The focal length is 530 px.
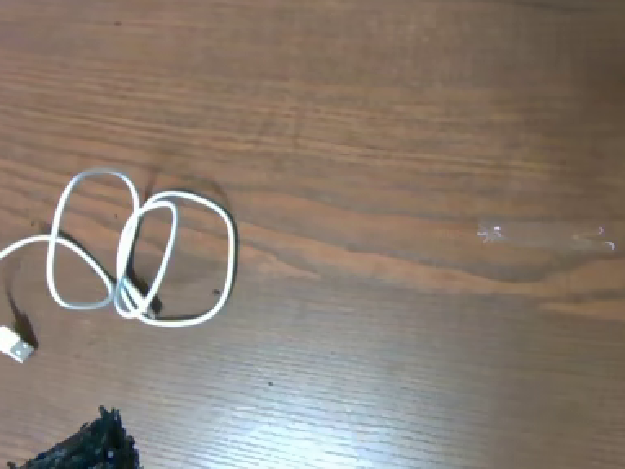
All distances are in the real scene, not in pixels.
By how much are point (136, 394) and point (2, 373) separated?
104 mm

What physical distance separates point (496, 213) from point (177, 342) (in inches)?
9.01

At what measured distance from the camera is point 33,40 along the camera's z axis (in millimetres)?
419

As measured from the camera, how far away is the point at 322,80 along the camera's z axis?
36.1 cm

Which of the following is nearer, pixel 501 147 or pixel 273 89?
pixel 501 147

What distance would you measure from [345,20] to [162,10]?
0.436ft

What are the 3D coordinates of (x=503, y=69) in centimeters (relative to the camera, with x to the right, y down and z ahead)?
(12.3, -10.6, 33.1)

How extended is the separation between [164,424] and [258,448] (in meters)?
0.068

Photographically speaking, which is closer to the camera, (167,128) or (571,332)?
(571,332)

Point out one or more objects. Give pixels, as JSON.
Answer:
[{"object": "white cable", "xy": [131, 265]}]

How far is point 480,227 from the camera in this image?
325mm

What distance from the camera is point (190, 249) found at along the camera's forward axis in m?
0.373

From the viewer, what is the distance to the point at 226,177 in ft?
1.219

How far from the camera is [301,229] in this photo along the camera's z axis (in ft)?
1.164

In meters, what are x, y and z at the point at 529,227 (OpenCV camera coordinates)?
(0.136, -0.004, 0.318)

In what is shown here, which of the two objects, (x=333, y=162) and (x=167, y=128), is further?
(x=167, y=128)

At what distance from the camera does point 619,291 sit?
0.985 feet

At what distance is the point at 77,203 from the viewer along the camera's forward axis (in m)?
0.398
